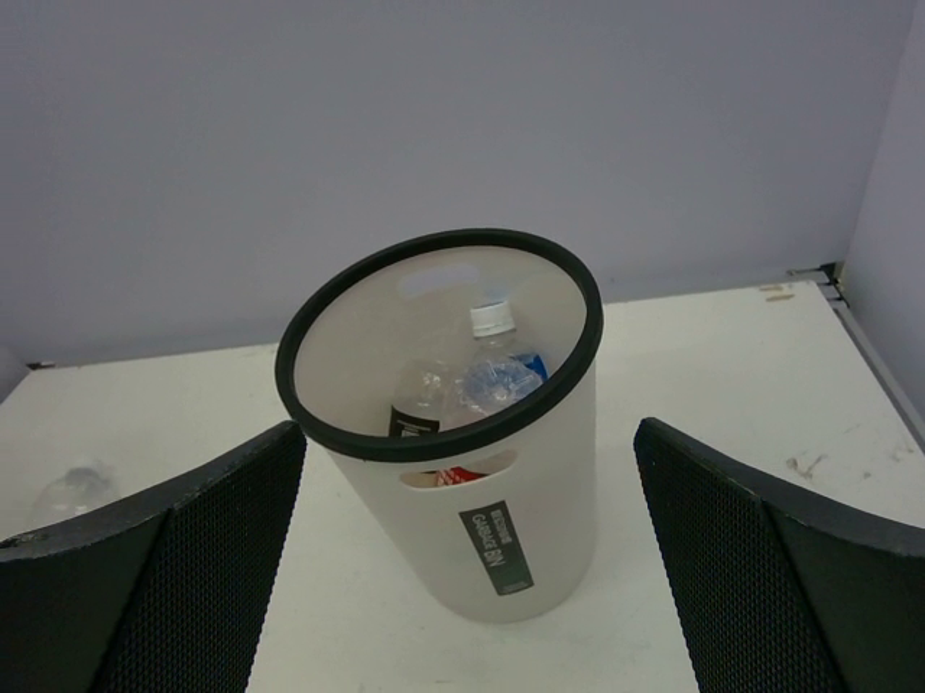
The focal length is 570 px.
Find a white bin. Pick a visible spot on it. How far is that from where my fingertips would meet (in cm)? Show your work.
Where the fingertips would meet: pixel (468, 424), depth ≈ 14.9 cm
White bin: pixel (499, 545), depth ≈ 34.4 cm
Ahead = object depth - fingertip depth = 34.4 - 14.9 = 19.5 cm
Right of the fingertips ≈ 1.7 cm
Down from the fingertips ≈ 9.7 cm
Straight-line distance = √(ahead² + right² + down²) = √(19.5² + 1.7² + 9.7²) = 21.8 cm
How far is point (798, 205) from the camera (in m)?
0.631
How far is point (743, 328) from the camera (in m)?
0.620
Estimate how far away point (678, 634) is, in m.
0.408
